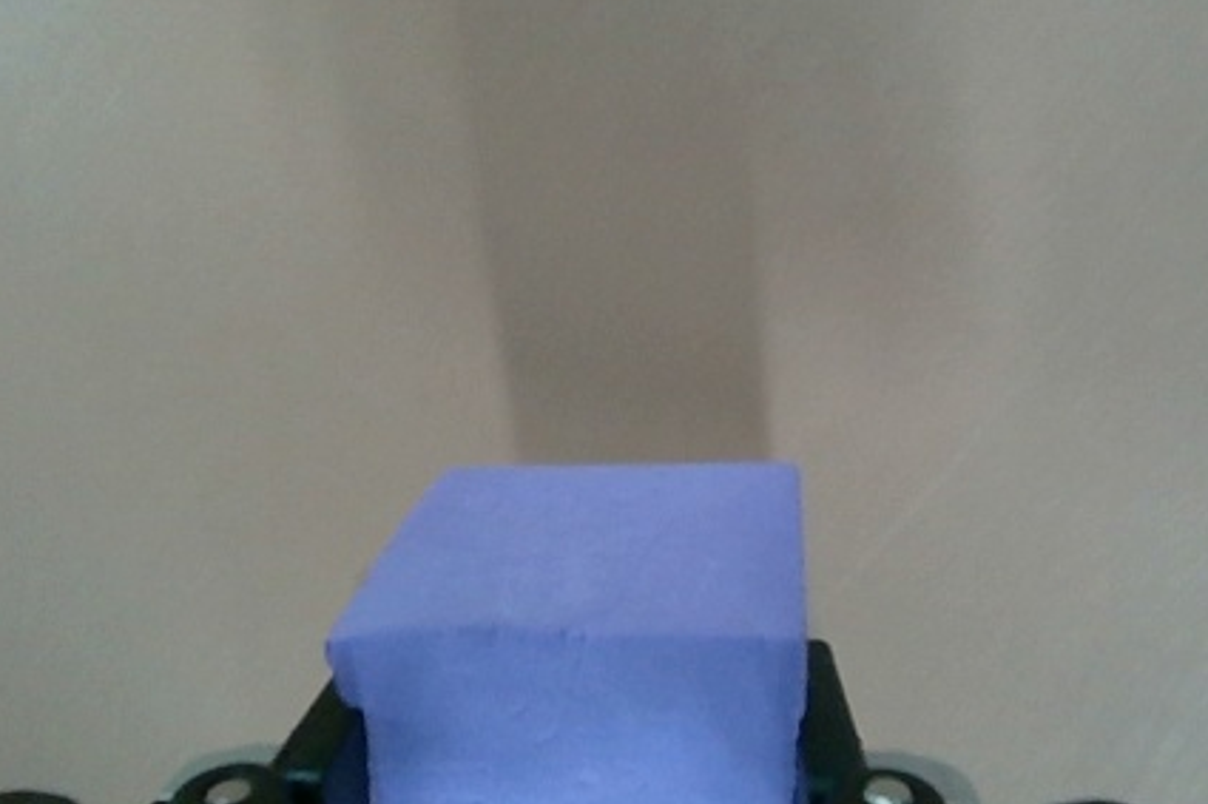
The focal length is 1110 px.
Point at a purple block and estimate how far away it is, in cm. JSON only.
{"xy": [572, 646], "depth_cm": 13.0}
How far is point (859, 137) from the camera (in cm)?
25.1
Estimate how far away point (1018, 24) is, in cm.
24.0
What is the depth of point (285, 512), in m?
0.300
